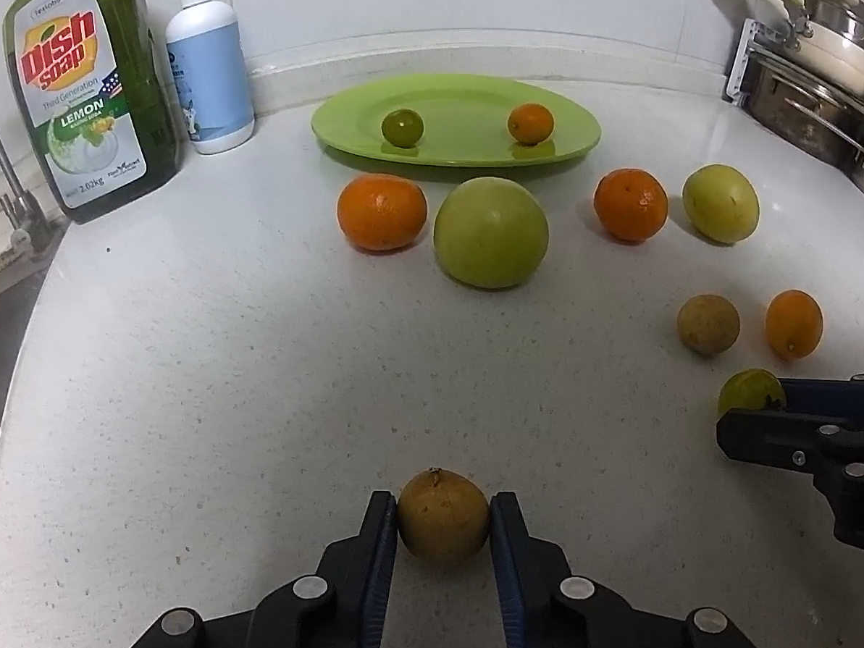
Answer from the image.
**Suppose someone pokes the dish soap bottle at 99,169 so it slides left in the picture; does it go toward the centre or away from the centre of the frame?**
away from the centre

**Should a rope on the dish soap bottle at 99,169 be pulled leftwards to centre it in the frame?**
no

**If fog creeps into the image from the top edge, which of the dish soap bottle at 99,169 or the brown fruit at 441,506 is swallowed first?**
the dish soap bottle

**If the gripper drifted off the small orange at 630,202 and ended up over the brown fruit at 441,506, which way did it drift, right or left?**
left

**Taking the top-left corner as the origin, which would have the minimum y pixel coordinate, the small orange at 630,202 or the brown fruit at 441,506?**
the small orange

